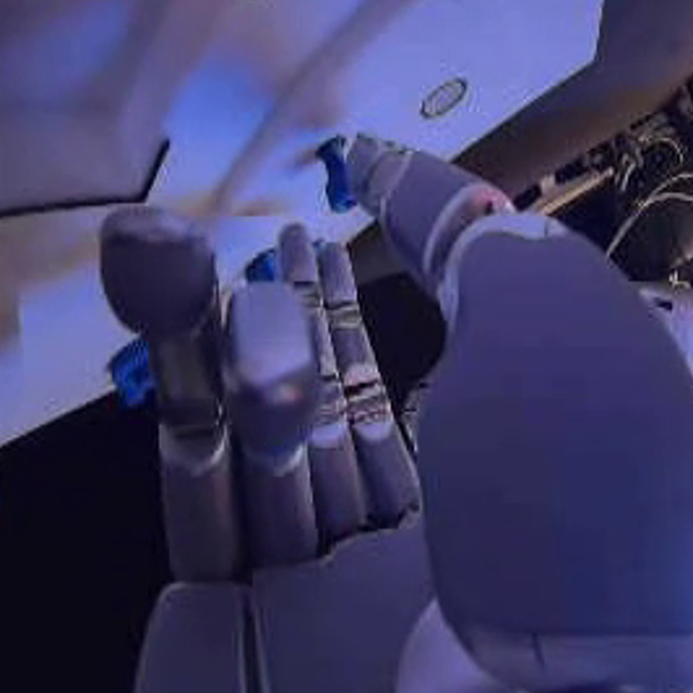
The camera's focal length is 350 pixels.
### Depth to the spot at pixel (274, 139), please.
It's roughly 0.105 meters from the lens.

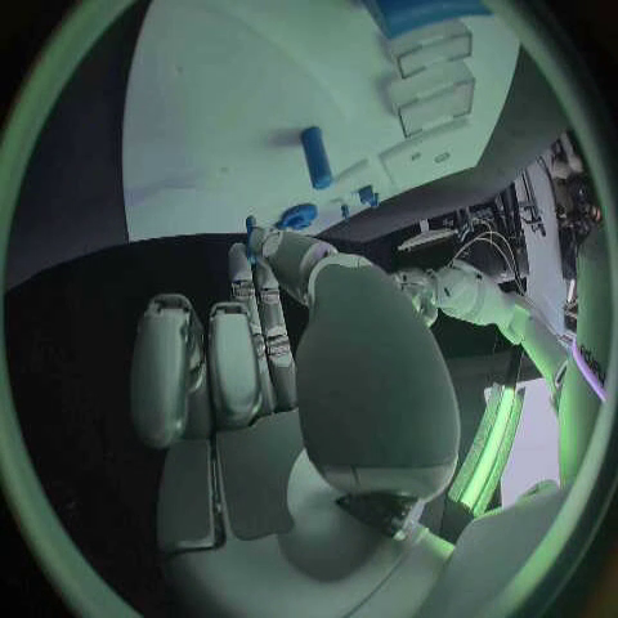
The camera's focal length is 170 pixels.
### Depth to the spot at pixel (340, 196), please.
It's roughly 0.241 meters from the lens.

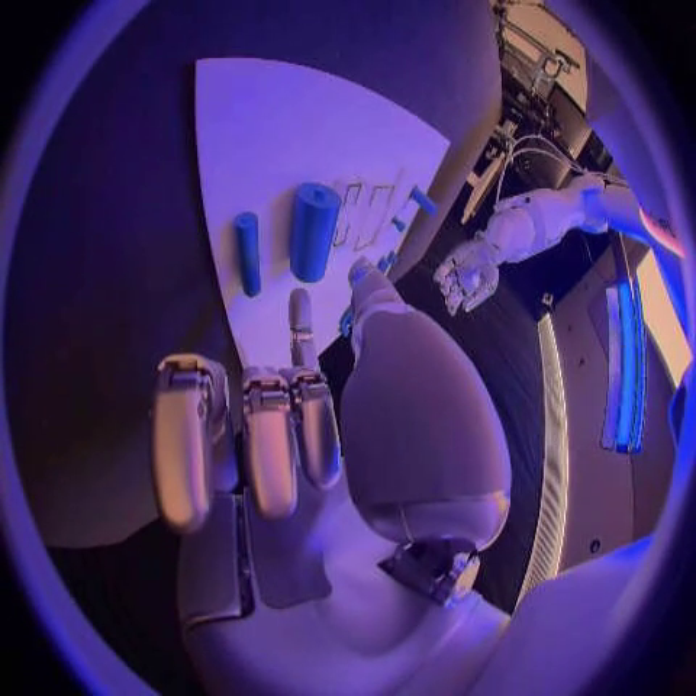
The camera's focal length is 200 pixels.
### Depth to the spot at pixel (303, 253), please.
It's roughly 0.138 meters from the lens.

